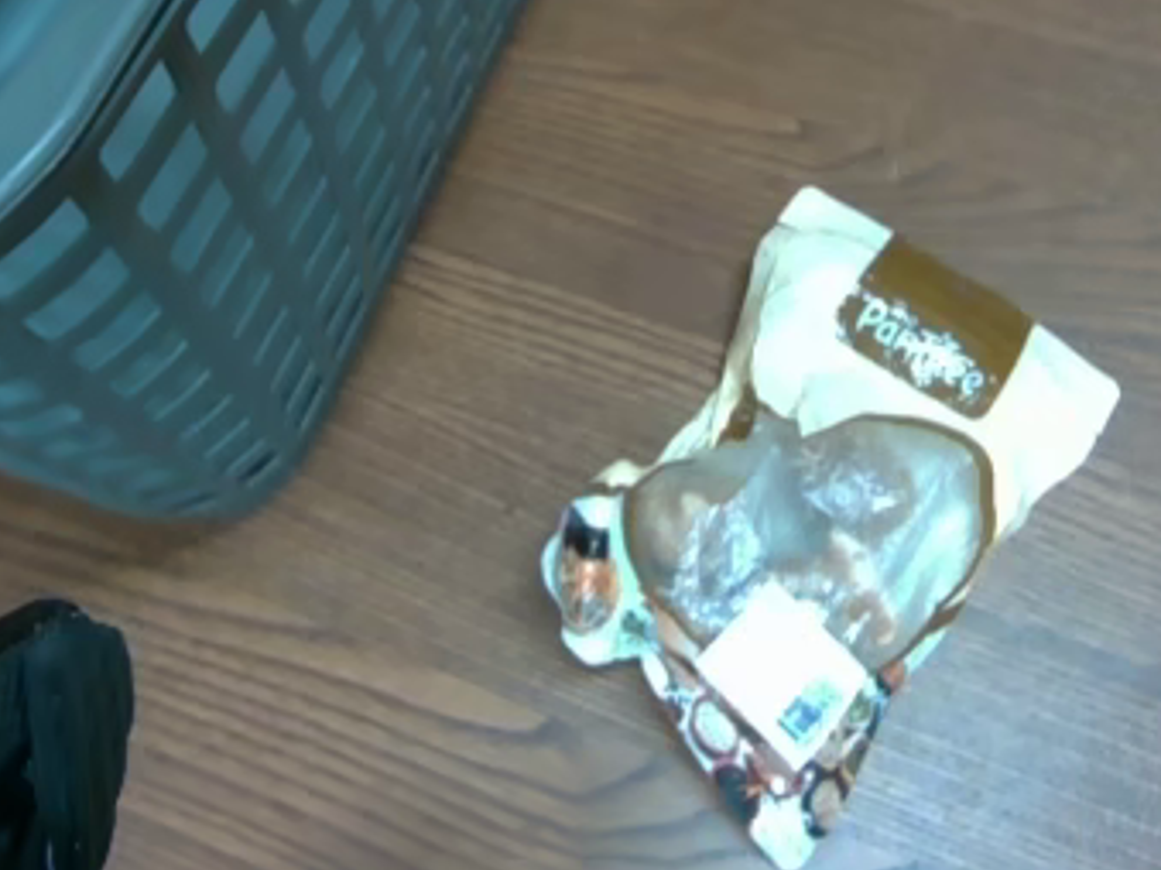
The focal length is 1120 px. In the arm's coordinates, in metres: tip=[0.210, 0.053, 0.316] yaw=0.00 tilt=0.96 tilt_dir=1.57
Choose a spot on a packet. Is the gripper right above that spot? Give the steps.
Packet: at (762, 563)
Spot straight below the gripper: (627, 832)
Offset right in the image: about 0.046 m
Offset up in the image: about 0.083 m
Image right, in the arm's axes = (cos(yaw), sin(yaw)) = (cos(0.00), sin(0.00)) = (1.000, 0.000)
Image up, in the arm's axes = (-sin(yaw), cos(yaw)) = (0.000, 1.000)
Move = offset right * image right + offset up * image up = 0.046 * (1.000, 0.000) + 0.083 * (0.000, 1.000) = (0.046, 0.083) m
Goal = tip + move = (0.210, 0.053) + (0.046, 0.083) = (0.256, 0.136) m
Length of the move = sqrt(0.046^2 + 0.083^2) = 0.095 m
Lined up (within 0.02 m)? 0.095 >= 0.02, so no
